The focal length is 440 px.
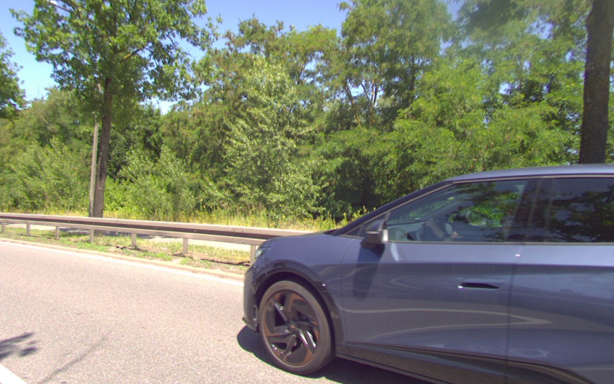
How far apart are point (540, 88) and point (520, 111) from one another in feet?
4.77

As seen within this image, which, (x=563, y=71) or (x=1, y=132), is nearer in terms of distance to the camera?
(x=563, y=71)

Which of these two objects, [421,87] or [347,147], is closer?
[421,87]

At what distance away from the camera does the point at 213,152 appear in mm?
31739

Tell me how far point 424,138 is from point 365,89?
1031 centimetres

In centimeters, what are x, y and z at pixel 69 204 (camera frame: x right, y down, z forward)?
(-1503, 81, 2707)

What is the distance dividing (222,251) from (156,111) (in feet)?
105

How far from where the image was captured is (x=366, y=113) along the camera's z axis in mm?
26777

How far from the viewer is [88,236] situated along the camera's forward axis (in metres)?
13.7

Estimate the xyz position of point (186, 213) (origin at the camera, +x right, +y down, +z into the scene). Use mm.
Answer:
(-5600, 964, 20163)

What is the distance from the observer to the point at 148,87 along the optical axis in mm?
12536

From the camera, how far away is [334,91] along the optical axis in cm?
2620

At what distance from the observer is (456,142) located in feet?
48.7

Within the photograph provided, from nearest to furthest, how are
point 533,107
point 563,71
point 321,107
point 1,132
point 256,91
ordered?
point 533,107 → point 563,71 → point 256,91 → point 321,107 → point 1,132

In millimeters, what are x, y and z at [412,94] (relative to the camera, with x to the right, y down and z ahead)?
(4981, -4524, 21544)

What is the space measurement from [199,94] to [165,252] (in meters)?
4.78

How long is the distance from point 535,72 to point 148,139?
31.6 metres

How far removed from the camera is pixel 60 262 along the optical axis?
29.5 ft

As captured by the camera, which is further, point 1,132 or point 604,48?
point 1,132

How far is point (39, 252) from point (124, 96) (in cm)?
498

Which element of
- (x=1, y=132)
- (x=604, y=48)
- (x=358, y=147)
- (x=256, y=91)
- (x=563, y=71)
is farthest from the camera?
(x=1, y=132)

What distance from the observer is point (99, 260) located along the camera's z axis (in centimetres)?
936

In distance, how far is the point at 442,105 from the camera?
16.6 metres
